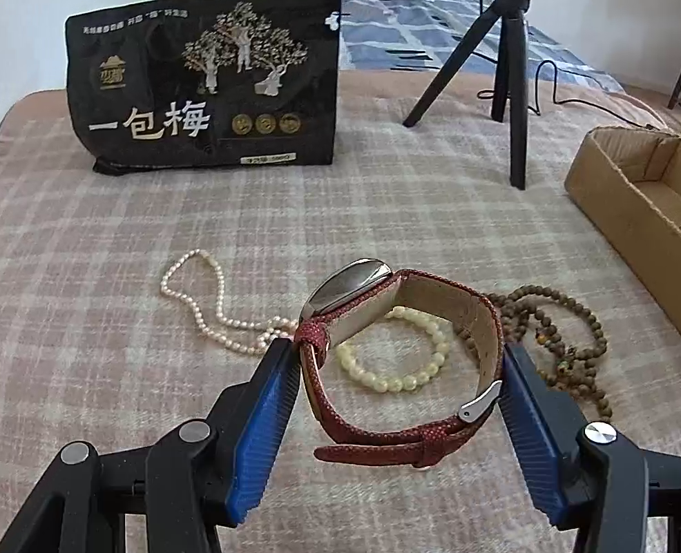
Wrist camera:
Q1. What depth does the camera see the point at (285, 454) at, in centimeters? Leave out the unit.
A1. 19.5

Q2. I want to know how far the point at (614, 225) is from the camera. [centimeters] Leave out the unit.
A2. 28.5

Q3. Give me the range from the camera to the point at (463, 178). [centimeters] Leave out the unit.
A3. 35.3

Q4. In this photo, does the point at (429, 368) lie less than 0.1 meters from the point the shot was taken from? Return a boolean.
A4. False

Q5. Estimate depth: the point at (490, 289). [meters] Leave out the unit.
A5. 0.270

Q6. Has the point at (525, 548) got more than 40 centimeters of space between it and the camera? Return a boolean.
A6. False

